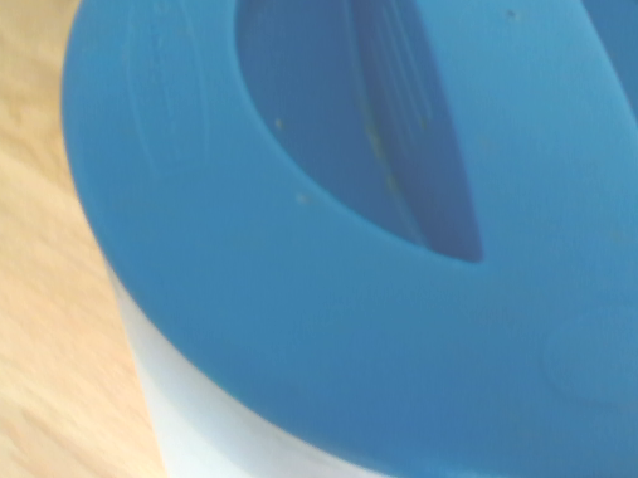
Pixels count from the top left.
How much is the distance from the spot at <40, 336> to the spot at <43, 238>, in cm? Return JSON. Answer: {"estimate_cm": 4}
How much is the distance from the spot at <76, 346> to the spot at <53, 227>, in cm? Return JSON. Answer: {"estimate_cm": 5}
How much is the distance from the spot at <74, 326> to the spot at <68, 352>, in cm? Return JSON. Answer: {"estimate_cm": 1}
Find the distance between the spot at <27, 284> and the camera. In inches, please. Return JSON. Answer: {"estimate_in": 13}
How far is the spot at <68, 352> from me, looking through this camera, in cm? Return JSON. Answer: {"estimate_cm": 33}
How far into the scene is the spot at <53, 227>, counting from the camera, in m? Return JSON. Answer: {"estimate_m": 0.33}
